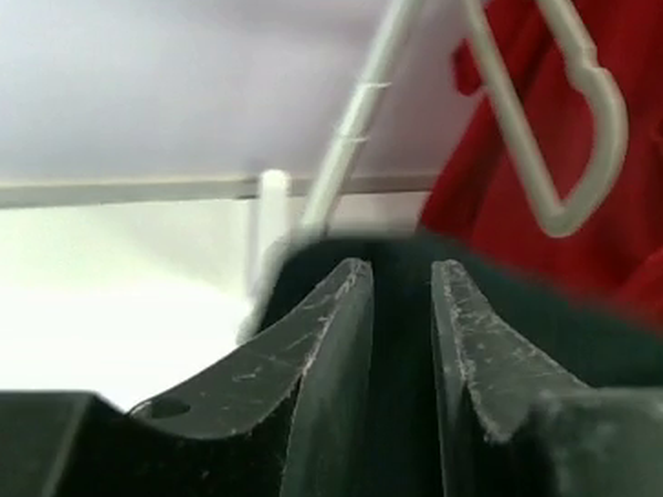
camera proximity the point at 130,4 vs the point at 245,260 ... the point at 130,4
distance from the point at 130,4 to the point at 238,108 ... 156mm
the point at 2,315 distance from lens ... 620mm
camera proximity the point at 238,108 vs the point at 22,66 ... the point at 22,66
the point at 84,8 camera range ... 595mm
